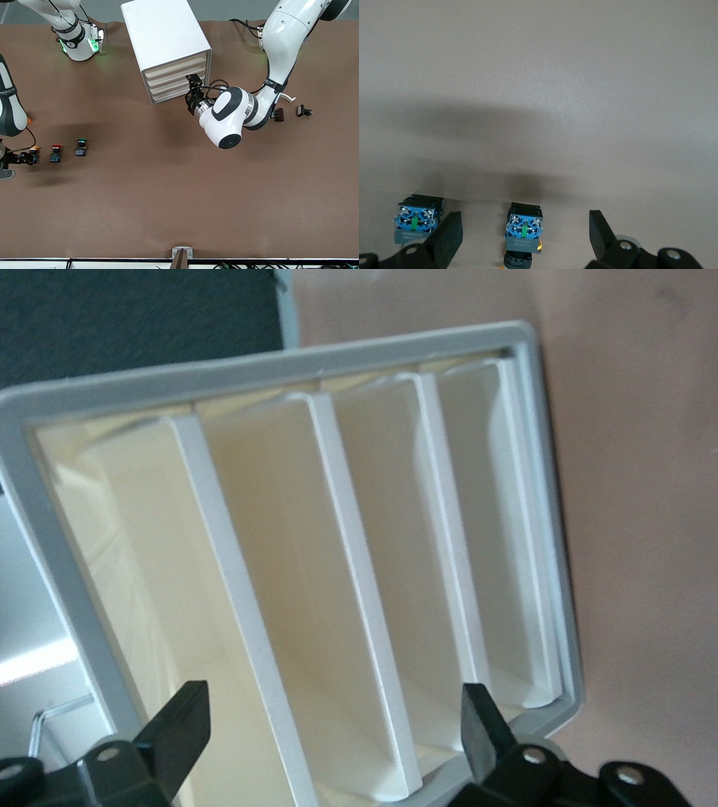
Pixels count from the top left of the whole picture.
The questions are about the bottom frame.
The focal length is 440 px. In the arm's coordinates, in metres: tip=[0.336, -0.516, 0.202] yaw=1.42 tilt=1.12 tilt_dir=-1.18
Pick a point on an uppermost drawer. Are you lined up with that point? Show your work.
Uppermost drawer: at (124, 560)
Spot straight below the gripper: (658, 549)
Offset right in the image ≈ -0.124 m
Offset up in the image ≈ 0.016 m (as if seen from straight overhead; perspective puts the point's pixel below the landing spot)
Image right, in the arm's axes = (cos(yaw), sin(yaw)) = (cos(1.42), sin(1.42)) = (0.150, 0.989)
Image up, in the arm's axes = (-sin(yaw), cos(yaw)) = (-0.989, 0.150)
Move = offset right × image right + offset up × image up = -0.124 × (0.150, 0.989) + 0.016 × (-0.989, 0.150) = (-0.034, -0.120) m
Goal = tip + move = (0.336, -0.516) + (-0.034, -0.120) = (0.302, -0.636) m
Length of the move = √((-0.034)² + (-0.120)²) = 0.125 m
Lined up (within 0.02 m)? 0.125 ≥ 0.02, so no
